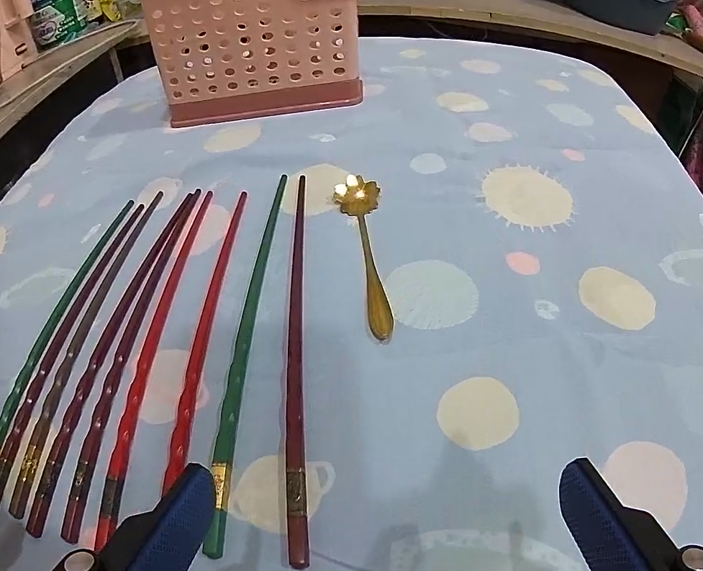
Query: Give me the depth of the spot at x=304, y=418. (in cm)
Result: 18.6 centimeters
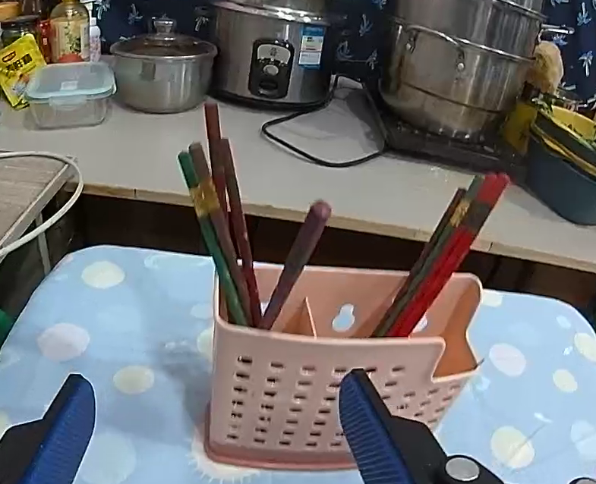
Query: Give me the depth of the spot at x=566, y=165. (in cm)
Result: 67.5 centimeters
